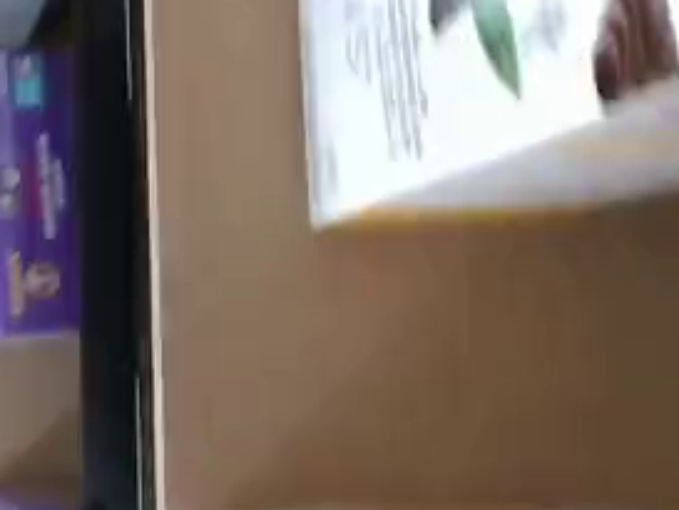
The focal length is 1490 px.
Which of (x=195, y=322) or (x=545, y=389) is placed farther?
(x=545, y=389)

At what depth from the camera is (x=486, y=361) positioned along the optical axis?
0.946 ft

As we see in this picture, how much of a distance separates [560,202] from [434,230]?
0.102 feet

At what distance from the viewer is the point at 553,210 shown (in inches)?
10.99

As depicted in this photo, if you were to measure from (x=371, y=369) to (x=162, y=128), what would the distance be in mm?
59

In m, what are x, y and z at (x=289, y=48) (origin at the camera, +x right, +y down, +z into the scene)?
(-0.009, -0.039, 0.283)

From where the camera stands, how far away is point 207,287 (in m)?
0.272

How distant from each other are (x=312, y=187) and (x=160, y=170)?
29mm

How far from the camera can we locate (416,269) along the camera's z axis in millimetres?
286

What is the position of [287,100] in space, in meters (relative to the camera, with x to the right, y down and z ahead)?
(-0.010, -0.029, 0.281)

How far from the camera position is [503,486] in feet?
0.943

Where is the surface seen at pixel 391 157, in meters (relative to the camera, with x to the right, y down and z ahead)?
(0.008, -0.015, 0.238)

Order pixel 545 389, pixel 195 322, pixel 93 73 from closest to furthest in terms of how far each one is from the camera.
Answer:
pixel 195 322 < pixel 545 389 < pixel 93 73

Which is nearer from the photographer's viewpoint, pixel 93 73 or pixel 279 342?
pixel 279 342

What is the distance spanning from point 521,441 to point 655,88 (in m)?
0.136

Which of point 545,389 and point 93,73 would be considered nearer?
point 545,389

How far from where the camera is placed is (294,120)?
0.281m

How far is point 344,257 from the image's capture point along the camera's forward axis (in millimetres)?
281

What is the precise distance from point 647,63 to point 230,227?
123 mm

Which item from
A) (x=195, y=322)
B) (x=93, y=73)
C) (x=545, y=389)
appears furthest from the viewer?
(x=93, y=73)

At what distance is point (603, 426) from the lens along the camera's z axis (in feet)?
0.968

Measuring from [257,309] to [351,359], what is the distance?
0.020 meters

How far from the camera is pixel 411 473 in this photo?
282mm
